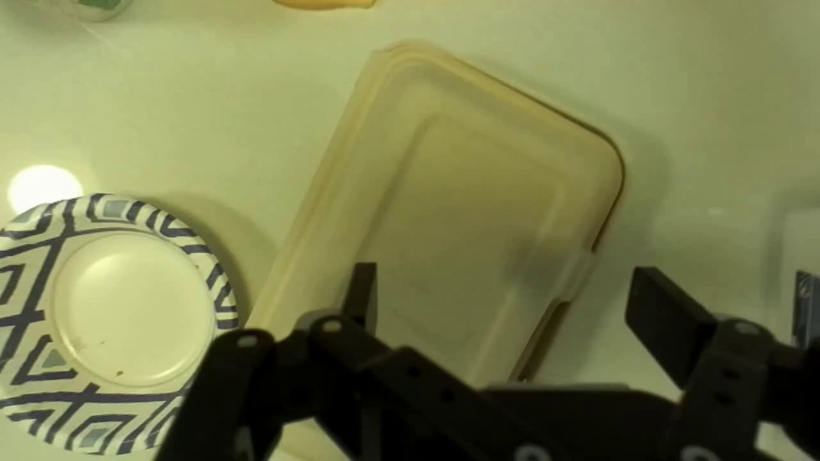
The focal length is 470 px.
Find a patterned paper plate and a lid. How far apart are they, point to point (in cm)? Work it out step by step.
Patterned paper plate: at (118, 305), depth ~ 29.6 cm
Lid: at (465, 187), depth ~ 29.1 cm
Difference across the image ~ 23.0 cm
Depth difference = 29.6 - 29.1 = 0.5 cm
Distance = sqrt(difference across the image**2 + depth difference**2) = sqrt(23.0**2 + 0.5**2) = 23.0 cm
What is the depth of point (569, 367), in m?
0.312
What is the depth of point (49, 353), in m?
0.289
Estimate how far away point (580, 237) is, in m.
0.297
